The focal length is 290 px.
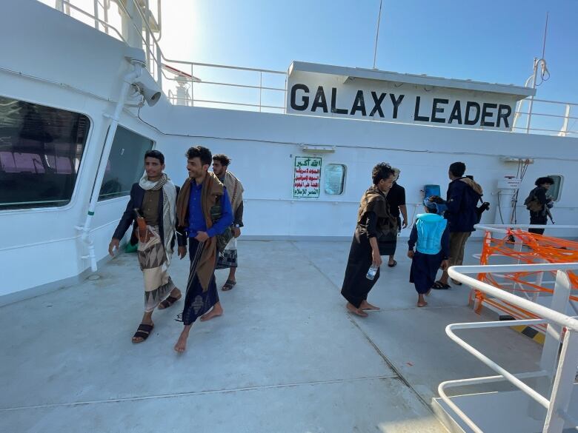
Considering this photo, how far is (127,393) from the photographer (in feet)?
7.06

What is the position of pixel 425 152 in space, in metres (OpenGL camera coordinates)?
(3.46, 1.63, -7.36)

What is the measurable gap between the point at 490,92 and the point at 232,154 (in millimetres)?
6871

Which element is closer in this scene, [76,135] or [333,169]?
[76,135]

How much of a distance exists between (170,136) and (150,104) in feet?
7.91

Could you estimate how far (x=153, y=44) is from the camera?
18.6ft

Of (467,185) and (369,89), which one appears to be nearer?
(467,185)

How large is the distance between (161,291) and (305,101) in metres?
5.60

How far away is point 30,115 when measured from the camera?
10.2ft

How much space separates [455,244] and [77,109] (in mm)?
5459

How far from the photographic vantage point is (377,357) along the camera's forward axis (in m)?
2.70

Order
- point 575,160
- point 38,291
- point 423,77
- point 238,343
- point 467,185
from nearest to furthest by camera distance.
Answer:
point 238,343 → point 38,291 → point 467,185 → point 423,77 → point 575,160

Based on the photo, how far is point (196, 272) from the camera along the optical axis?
272 centimetres

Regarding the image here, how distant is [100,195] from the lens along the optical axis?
4469mm

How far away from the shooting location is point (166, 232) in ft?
9.53

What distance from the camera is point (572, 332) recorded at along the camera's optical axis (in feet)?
4.46

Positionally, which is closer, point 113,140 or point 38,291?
point 38,291

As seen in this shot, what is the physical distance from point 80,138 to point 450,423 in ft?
15.6

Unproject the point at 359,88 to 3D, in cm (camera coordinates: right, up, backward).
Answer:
(172, 315, -715)

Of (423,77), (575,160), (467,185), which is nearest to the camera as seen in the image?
(467,185)

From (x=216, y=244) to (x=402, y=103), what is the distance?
21.5 ft

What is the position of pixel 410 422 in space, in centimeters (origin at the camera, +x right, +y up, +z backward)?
(84, -142, -201)

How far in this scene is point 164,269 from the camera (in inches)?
119
